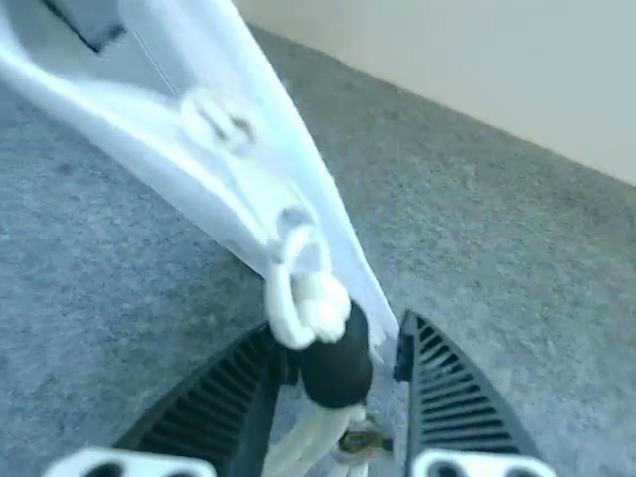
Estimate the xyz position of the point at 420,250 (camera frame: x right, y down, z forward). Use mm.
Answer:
(63, 8, 310)

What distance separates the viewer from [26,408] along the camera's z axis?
0.203 metres

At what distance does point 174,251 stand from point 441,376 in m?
0.217

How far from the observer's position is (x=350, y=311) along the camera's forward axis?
0.120 m

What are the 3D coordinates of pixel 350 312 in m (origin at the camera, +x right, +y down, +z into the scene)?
(0.006, 0.020, 0.120)

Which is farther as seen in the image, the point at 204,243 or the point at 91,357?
the point at 204,243

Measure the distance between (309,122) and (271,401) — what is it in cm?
33.4

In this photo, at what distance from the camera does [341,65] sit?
50.1cm

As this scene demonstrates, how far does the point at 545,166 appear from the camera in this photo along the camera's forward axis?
0.409 meters

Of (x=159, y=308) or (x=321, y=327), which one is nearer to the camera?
(x=321, y=327)

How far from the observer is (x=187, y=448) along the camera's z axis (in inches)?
3.13

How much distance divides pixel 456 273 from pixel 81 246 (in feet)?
0.779

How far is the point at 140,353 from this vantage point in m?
0.230

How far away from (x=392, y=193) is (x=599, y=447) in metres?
0.208

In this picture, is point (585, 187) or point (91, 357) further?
point (585, 187)

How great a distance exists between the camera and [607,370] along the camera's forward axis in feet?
0.856

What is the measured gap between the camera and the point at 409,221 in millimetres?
331
